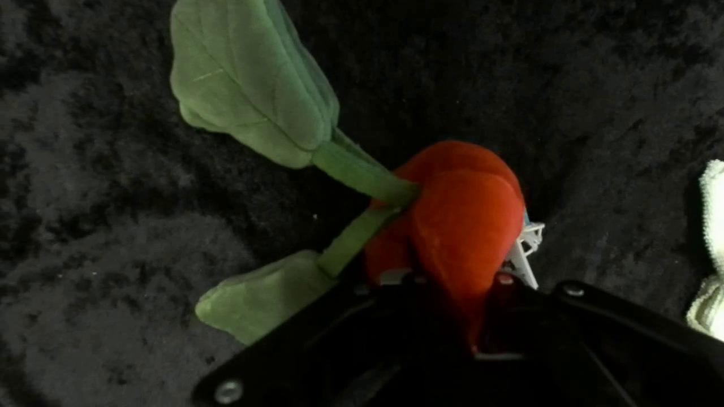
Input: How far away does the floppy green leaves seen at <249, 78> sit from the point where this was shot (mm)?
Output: approximately 157 millimeters
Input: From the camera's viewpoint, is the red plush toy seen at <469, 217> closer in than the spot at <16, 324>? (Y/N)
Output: Y
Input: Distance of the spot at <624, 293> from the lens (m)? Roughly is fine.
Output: approximately 0.23 meters
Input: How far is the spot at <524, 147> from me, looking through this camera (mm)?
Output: approximately 213 millimeters
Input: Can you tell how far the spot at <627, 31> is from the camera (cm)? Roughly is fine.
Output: approximately 21 centimeters
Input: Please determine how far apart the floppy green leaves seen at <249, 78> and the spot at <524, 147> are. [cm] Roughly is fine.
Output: approximately 14 centimeters
